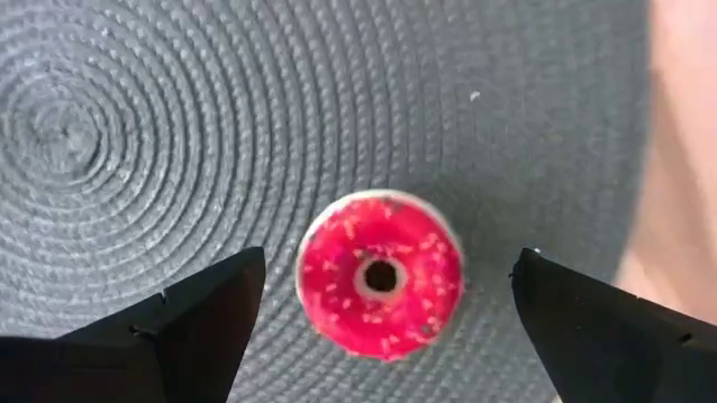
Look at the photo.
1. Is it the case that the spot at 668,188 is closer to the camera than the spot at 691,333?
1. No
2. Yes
1
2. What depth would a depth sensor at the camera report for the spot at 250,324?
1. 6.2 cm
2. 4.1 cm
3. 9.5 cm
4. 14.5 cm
3
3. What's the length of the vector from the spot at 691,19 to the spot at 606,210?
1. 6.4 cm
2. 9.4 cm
1
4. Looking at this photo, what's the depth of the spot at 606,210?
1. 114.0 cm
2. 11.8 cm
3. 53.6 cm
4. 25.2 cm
2
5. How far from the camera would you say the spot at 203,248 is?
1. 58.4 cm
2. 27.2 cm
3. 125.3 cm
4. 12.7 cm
4
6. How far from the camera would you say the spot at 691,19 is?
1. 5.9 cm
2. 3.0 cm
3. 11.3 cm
3
